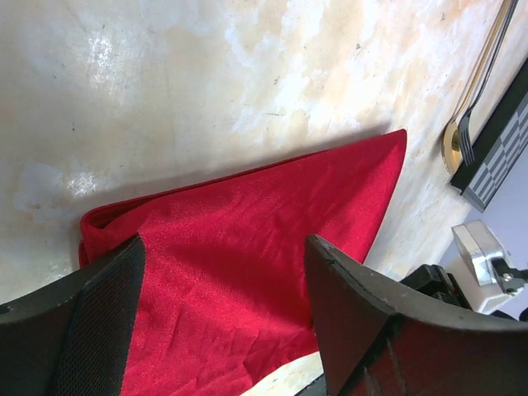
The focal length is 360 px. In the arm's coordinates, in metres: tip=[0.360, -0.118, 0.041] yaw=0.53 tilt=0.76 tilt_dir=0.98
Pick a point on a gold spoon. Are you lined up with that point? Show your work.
Gold spoon: at (453, 139)
Spot straight below the gripper: (192, 220)
Error right in the picture ≈ 0.324 m
Error up in the picture ≈ -0.047 m, ignoring height (the point only appears above the landing spot because of the viewpoint)
Picture right, in the arm's axes = (cos(yaw), sin(yaw)) = (cos(0.53), sin(0.53)) = (0.863, 0.506)
Picture up, in the arm's axes = (-sin(yaw), cos(yaw)) = (-0.506, 0.863)
Move = error right * picture right + error up * picture up = 0.324 * (0.863, 0.506) + (-0.047) * (-0.506, 0.863) = (0.303, 0.123) m
New position = tip + move = (0.360, -0.118) + (0.303, 0.123) = (0.663, 0.005) m
Distance to move = sqrt(0.303^2 + 0.123^2) = 0.327 m
Lined up (within 0.02 m)? 0.327 >= 0.02, so no
